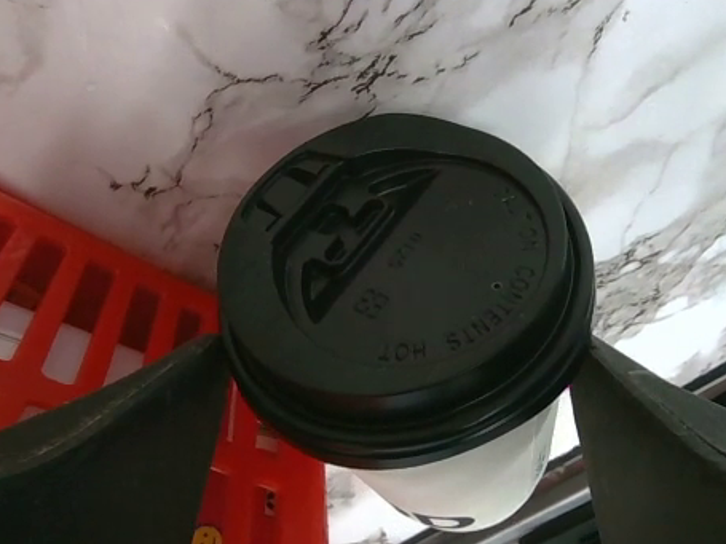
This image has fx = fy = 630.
lateral move to align with the takeout coffee @ (406, 275) (millimetres): right: 3
